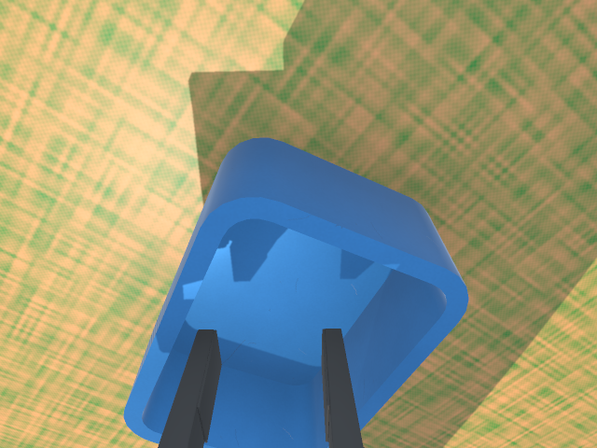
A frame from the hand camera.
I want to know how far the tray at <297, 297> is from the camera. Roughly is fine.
0.16 m, roughly.

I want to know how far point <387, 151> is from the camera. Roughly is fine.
0.13 m, roughly.

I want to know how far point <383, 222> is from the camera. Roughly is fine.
0.12 m, roughly.

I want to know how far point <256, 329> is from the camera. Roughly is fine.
0.17 m, roughly.

